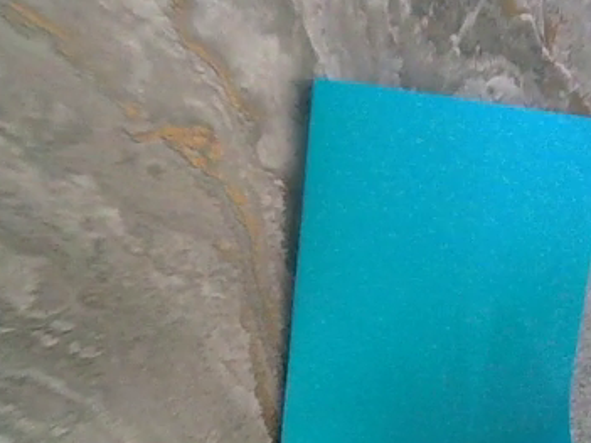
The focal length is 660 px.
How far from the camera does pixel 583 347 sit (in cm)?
18.1

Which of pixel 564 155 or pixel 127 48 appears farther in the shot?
pixel 564 155

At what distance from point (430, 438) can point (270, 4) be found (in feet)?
0.329

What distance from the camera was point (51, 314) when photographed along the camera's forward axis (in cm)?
10.4

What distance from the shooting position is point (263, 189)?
11.9cm

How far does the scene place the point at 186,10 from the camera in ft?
0.353

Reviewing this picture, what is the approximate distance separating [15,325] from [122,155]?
3.0cm

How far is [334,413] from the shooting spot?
0.135 meters

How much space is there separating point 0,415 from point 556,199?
0.130 m

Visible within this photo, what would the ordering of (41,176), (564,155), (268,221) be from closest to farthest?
(41,176)
(268,221)
(564,155)

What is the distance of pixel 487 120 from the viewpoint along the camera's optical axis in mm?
144

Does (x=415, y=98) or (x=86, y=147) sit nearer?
(x=86, y=147)

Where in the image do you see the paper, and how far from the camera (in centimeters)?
(448, 310), 14.8 centimeters

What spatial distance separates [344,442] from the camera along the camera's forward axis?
0.137 meters

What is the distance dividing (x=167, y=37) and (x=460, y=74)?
0.064 meters

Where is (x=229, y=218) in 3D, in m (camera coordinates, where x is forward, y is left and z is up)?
(0.117, 0.011, 0.000)

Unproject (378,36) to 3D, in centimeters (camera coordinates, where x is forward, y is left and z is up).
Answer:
(12.7, -1.6, 3.5)

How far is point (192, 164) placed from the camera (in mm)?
112
